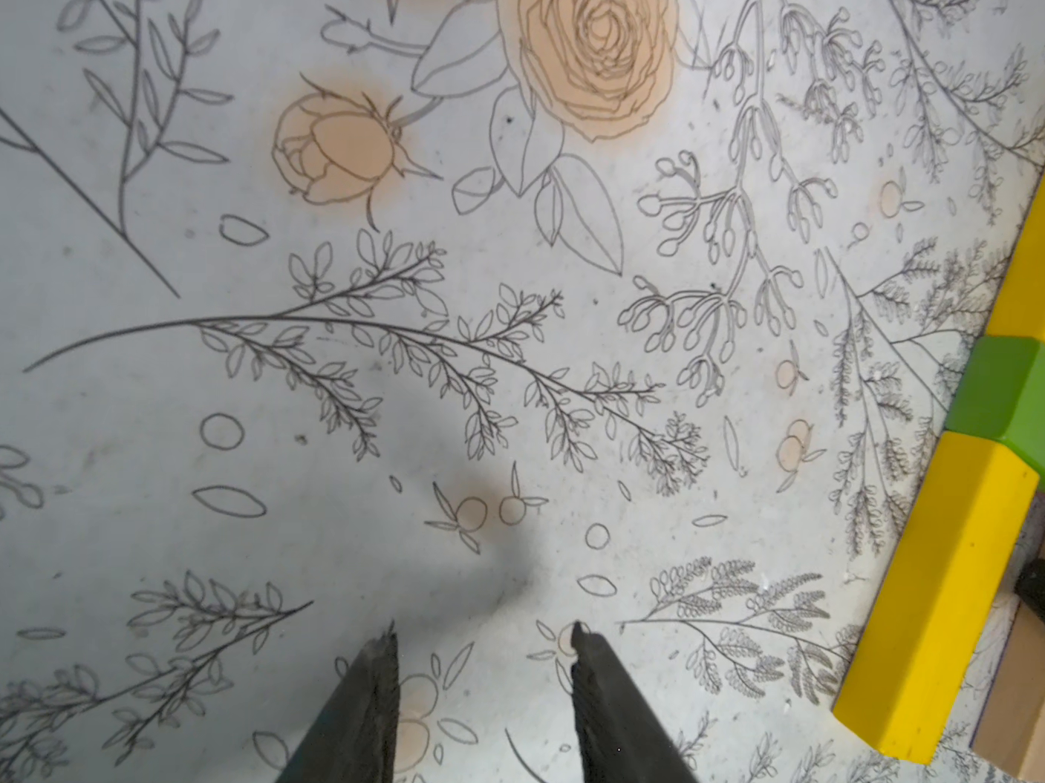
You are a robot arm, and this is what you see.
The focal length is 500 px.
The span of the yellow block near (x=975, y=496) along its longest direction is 89 mm.
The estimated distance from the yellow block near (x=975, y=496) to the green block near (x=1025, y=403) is 29 mm.
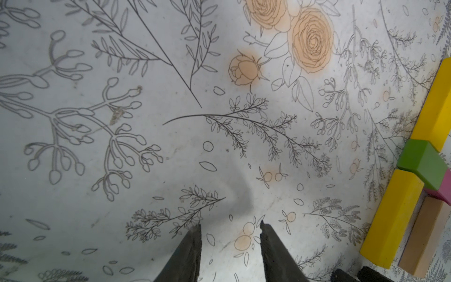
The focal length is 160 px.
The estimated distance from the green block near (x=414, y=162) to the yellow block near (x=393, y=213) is 52 mm.
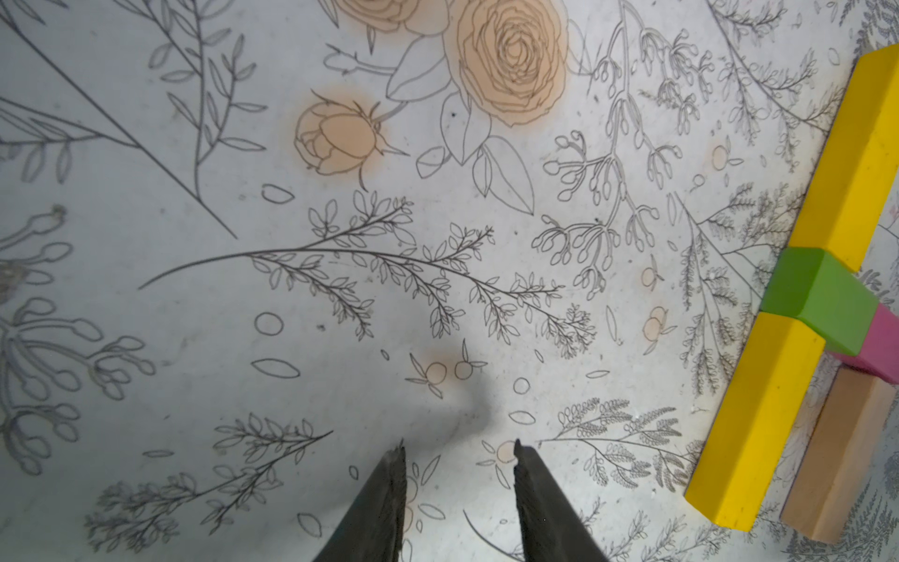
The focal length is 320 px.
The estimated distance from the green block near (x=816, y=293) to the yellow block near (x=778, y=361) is 32 mm.
